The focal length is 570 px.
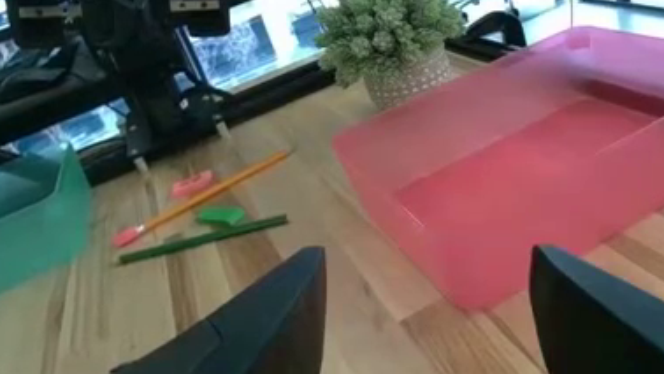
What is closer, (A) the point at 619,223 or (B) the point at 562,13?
(A) the point at 619,223

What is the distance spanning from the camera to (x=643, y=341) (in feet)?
0.220

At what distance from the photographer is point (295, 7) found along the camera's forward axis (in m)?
3.064

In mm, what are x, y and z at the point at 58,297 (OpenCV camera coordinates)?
(-231, 94, 507)

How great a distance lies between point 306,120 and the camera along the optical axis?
685 millimetres

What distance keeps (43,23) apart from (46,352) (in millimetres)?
283

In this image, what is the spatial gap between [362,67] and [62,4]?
279 millimetres

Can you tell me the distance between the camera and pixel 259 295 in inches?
3.29

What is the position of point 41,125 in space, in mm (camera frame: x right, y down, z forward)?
(-353, -76, 724)

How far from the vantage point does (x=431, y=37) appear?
0.550 metres

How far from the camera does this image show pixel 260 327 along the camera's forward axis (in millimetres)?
73

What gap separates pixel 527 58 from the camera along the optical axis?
49.0 cm

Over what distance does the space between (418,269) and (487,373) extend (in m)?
0.102

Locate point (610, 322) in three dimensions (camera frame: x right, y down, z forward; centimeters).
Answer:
(3.8, 1.8, 7.4)

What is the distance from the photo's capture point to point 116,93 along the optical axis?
718 millimetres

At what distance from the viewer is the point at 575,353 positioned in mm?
85

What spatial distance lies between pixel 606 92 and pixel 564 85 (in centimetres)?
3.7

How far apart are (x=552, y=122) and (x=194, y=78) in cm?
46.0

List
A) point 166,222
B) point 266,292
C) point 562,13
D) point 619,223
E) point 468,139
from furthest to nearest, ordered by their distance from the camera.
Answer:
point 562,13, point 166,222, point 468,139, point 619,223, point 266,292

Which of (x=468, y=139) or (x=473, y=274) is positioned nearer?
(x=473, y=274)

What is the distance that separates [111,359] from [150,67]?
401 mm

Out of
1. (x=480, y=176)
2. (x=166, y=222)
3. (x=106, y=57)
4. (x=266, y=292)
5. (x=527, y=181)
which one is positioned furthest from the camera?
(x=106, y=57)

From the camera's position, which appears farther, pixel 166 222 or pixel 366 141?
pixel 166 222
